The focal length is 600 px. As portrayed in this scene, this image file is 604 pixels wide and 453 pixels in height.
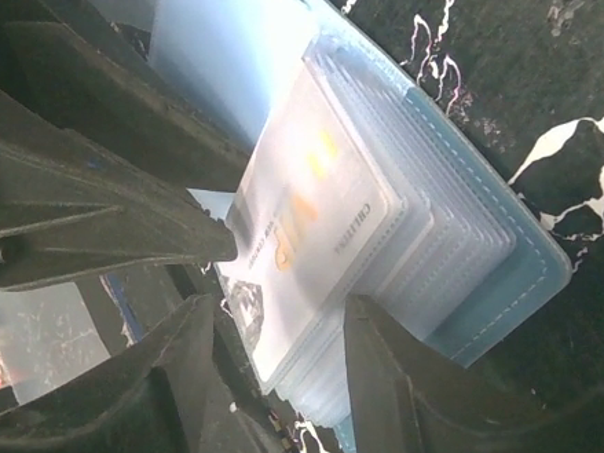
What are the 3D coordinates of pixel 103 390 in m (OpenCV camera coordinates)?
(-0.028, 0.023, 0.083)

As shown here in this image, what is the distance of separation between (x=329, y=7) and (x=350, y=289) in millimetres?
75

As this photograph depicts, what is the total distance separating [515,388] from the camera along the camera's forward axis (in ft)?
0.477

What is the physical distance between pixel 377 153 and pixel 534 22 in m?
0.041

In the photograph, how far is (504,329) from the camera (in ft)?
0.440

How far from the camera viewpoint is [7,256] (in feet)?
0.602

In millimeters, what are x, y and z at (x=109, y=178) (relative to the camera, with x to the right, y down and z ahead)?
(-52, -13, 160)

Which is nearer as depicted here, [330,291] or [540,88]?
[540,88]

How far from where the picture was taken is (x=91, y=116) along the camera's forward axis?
0.191 meters

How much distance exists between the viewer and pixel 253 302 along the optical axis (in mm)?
185

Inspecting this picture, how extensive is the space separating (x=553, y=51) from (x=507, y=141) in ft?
0.069

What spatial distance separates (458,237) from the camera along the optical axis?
0.411ft

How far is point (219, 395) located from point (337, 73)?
0.595 feet

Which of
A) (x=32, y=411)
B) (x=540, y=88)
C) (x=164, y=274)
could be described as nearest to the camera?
(x=32, y=411)

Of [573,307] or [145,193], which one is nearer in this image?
[573,307]

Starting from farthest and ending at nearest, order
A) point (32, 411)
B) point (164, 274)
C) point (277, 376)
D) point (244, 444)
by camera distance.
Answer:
point (164, 274), point (244, 444), point (277, 376), point (32, 411)

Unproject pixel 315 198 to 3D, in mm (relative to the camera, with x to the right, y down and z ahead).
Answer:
(3, -7, 153)

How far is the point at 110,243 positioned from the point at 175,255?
0.067 feet

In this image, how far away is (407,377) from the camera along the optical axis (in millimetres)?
88

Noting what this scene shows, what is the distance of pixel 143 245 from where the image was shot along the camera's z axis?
17.9 cm

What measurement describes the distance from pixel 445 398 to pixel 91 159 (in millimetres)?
117

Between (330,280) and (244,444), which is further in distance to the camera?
(244,444)

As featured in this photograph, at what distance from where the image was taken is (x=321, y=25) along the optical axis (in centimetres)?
16.0
